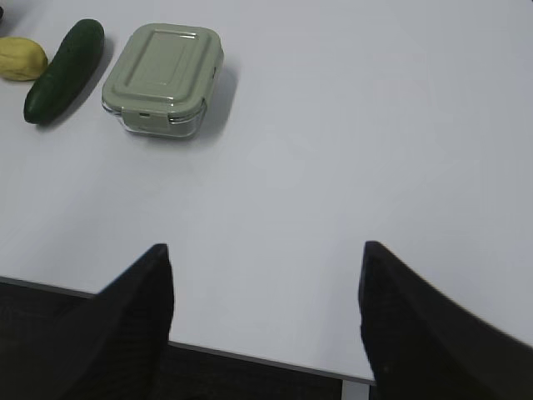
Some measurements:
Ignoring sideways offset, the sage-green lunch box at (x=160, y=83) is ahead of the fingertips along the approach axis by 31.9 cm.
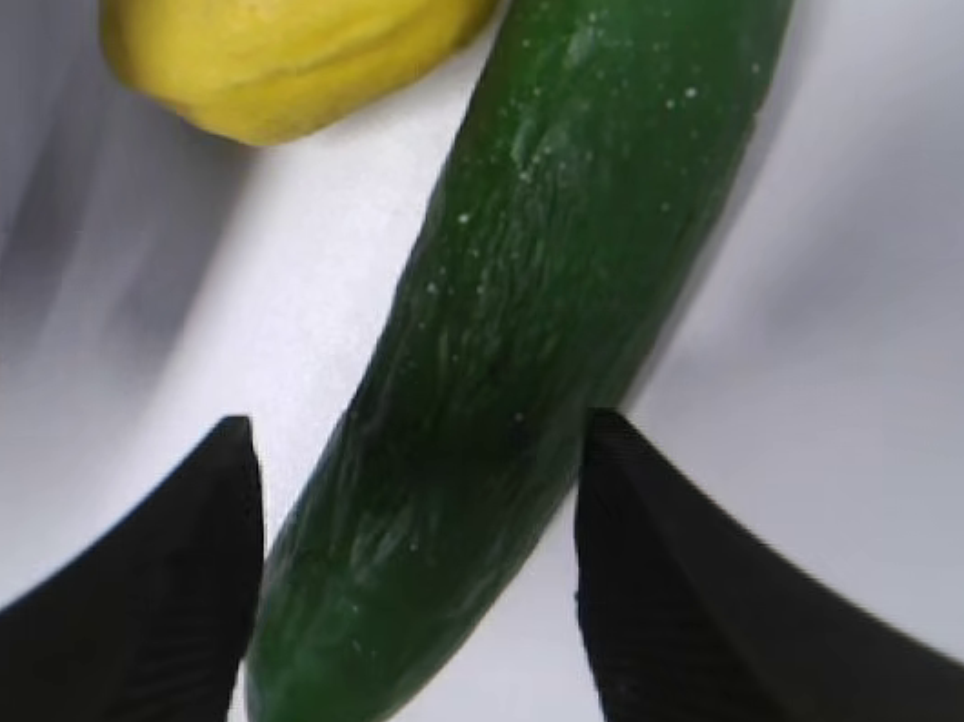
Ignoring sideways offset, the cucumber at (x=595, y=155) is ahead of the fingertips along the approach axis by 2.2 cm.
